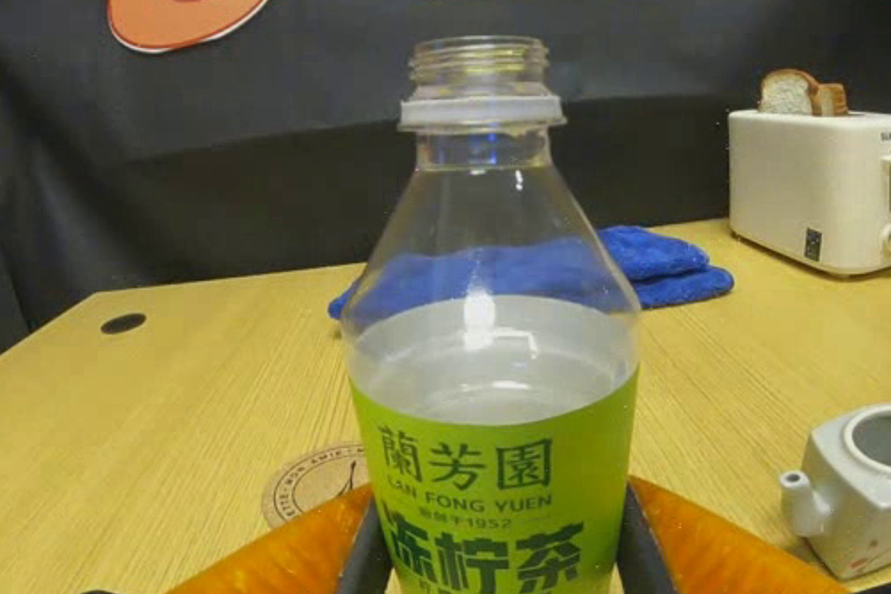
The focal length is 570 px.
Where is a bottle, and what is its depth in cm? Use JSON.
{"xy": [491, 312], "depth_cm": 8.8}
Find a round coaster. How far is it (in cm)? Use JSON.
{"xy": [326, 472], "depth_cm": 24.9}
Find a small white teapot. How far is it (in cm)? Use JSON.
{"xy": [879, 516], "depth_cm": 12.1}
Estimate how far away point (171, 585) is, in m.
0.167
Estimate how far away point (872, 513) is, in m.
0.122
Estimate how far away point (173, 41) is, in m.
0.569
